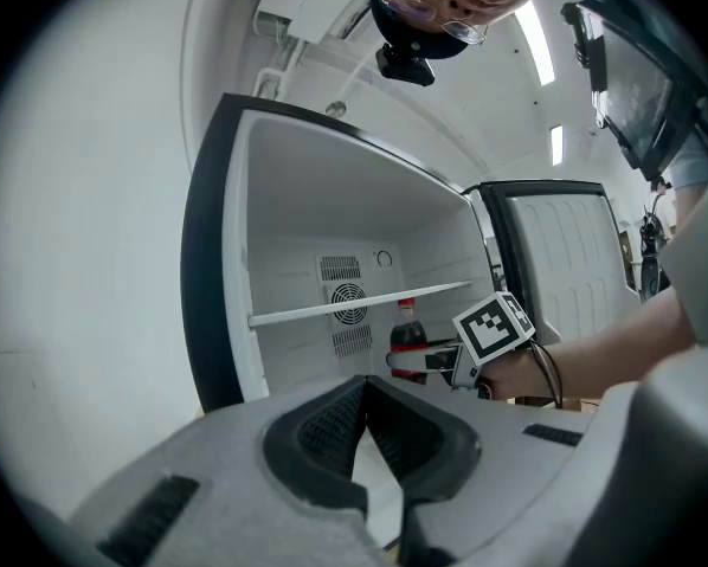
Q: How far from the camera would you say the point at (481, 240) is? (in cm)
A: The camera sees the point at (481, 240) at a depth of 28.7 cm.
Q: Estimate the distance from the camera to the point at (220, 192). (in cm)
A: The point at (220, 192) is at a depth of 8.2 cm.
Q: Give an estimate of the distance between the point at (220, 192) and the point at (477, 319). (in cm)
A: The distance from the point at (220, 192) to the point at (477, 319) is 25.6 cm.
Q: depth from camera for the point at (394, 340)
(in cm)
A: The z-distance from the camera to the point at (394, 340) is 28.5 cm.
Q: Give me the depth of the point at (355, 288). (in cm)
A: The z-distance from the camera to the point at (355, 288) is 35.8 cm.
Q: Tell me the distance from the viewpoint to the point at (365, 194). (in cm)
A: From the viewpoint of this photo, the point at (365, 194) is 23.6 cm away.
